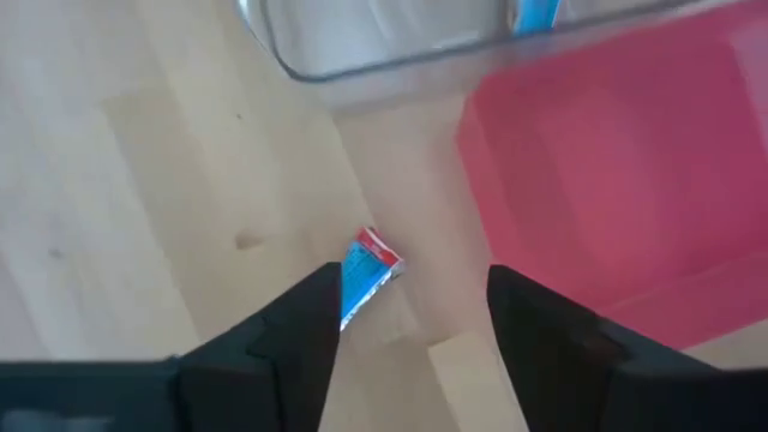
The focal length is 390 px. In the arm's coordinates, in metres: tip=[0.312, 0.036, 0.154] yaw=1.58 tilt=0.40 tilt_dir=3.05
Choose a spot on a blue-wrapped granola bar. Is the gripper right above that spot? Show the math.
Blue-wrapped granola bar: pixel (364, 275)
Where the gripper would land: (389, 250)
Error right in the image ≈ -0.017 m
Error up in the image ≈ -0.016 m
Image right, in the arm's axes = (cos(yaw), sin(yaw)) = (cos(1.58), sin(1.58)) = (-0.009, 1.000)
Image up, in the arm's axes = (-sin(yaw), cos(yaw)) = (-1.000, -0.009)
Move = error right × image right + error up × image up = -0.017 × (-0.009, 1.000) + (-0.016) × (-1.000, -0.009) = (0.016, -0.017) m
Target = tip + move = (0.312, 0.036) + (0.016, -0.017) = (0.328, 0.019) m
Length of the move = √(0.016² + (-0.017)²) = 0.023 m
Lined up (within 0.02 m)? 0.023 ≥ 0.02, so no
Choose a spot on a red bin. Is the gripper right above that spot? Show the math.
Red bin: pixel (612, 180)
Where the gripper would land: (389, 250)
Error right in the image ≈ 0.160 m
Error up in the image ≈ 0.051 m
Image right, in the arm's axes = (cos(yaw), sin(yaw)) = (cos(1.58), sin(1.58)) = (-0.009, 1.000)
Image up, in the arm's axes = (-sin(yaw), cos(yaw)) = (-1.000, -0.009)
Move = error right × image right + error up × image up = 0.160 × (-0.009, 1.000) + 0.051 × (-1.000, -0.009) = (-0.052, 0.160) m
Target = tip + move = (0.312, 0.036) + (-0.052, 0.160) = (0.260, 0.196) m
Length of the move = √((-0.052)² + 0.160²) = 0.168 m
Lined up (within 0.02 m)? 0.168 ≥ 0.02, so no
